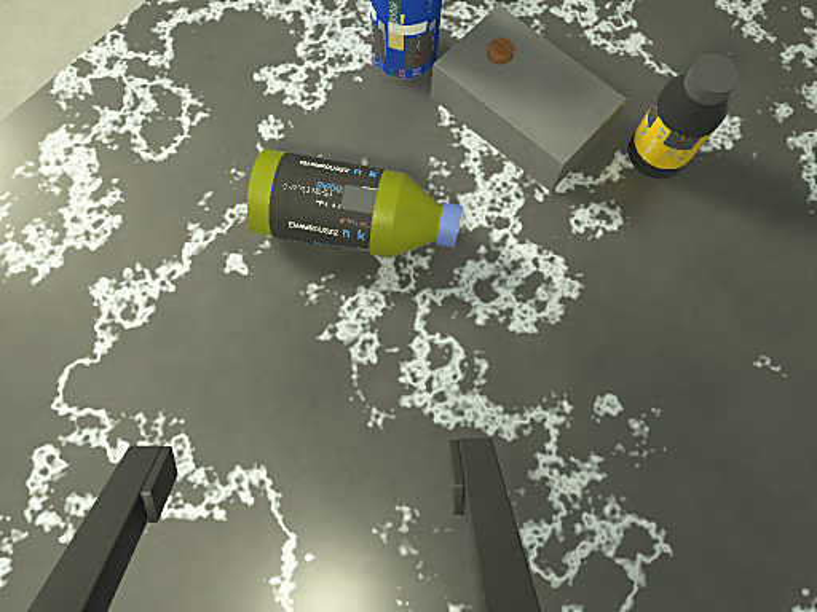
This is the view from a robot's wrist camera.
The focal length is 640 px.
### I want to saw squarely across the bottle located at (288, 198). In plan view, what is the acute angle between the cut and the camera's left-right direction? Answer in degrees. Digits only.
84

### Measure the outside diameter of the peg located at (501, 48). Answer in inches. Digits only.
0.8

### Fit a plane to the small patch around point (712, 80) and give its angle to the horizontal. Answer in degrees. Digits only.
1

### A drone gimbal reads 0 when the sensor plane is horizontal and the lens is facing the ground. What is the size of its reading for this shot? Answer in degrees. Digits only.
18

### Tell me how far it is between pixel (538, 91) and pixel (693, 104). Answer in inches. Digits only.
4.2

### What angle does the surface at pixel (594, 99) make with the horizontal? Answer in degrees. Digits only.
0

